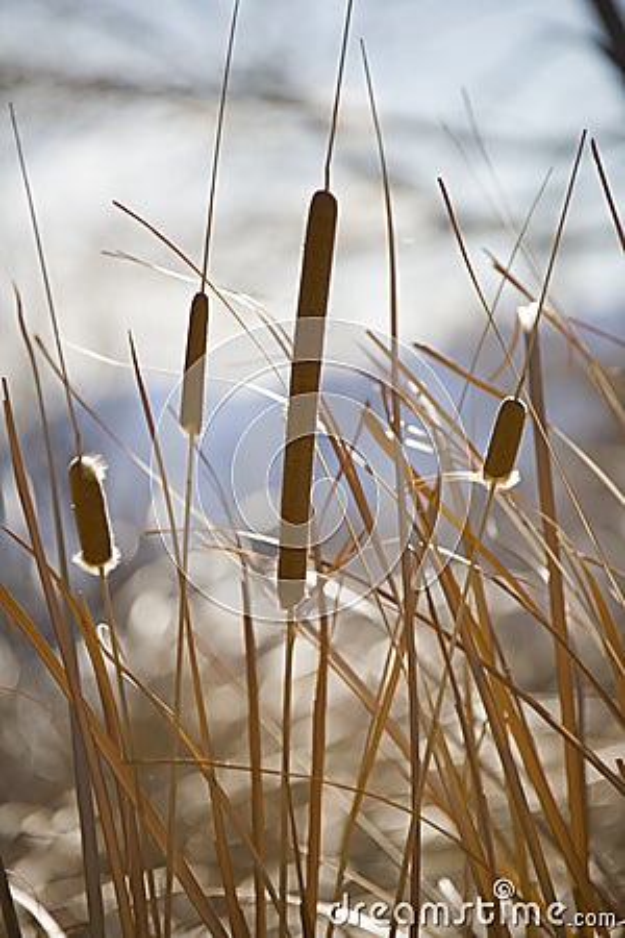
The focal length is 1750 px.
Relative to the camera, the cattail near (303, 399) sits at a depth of 0.838 meters.
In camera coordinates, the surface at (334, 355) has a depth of 1.042 meters.
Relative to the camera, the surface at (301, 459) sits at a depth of 0.828 meters.
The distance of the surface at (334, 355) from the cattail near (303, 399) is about 0.208 meters.
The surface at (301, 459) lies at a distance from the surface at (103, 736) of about 0.169 meters.
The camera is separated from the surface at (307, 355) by 0.844 meters.
